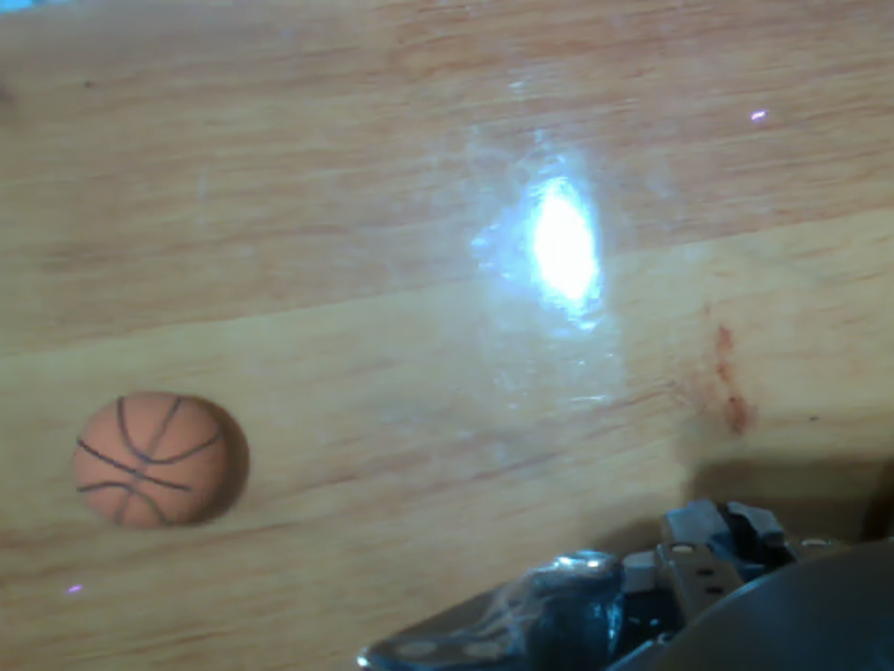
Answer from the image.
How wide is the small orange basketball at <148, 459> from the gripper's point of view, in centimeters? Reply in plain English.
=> To grasp the small orange basketball at <148, 459>, the gripper must open about 6.9 cm.
